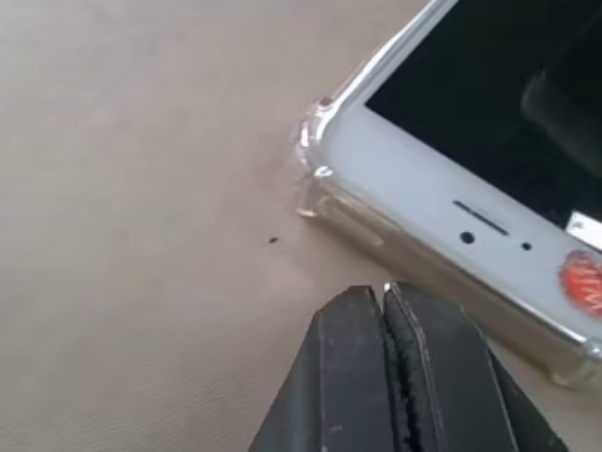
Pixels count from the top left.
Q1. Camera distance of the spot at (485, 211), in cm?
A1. around 11.0 cm

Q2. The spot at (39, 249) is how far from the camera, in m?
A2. around 0.102 m

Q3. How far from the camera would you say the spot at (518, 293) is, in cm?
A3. around 10.3 cm

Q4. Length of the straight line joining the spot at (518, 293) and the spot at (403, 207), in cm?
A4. around 2.1 cm

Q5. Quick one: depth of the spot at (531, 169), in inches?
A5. around 4.6 in

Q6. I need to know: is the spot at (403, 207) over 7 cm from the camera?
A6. yes

